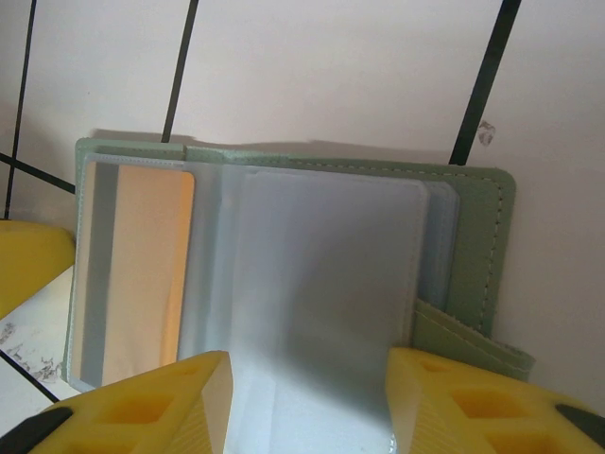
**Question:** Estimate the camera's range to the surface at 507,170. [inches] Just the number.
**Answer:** 3.5

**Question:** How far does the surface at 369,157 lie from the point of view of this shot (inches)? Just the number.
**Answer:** 4.0

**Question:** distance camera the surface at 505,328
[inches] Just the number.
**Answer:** 3.5

